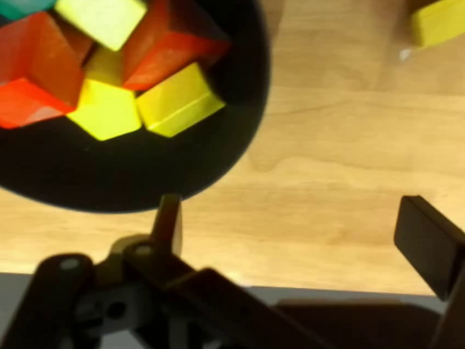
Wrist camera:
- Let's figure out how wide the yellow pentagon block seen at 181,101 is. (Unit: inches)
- 1.0 inches
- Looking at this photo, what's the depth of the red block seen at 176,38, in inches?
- 7.1 inches
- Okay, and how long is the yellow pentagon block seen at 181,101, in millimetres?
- 39 millimetres
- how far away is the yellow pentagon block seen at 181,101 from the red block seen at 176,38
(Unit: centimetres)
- 3.2 centimetres
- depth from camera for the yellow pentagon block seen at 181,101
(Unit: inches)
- 7.9 inches
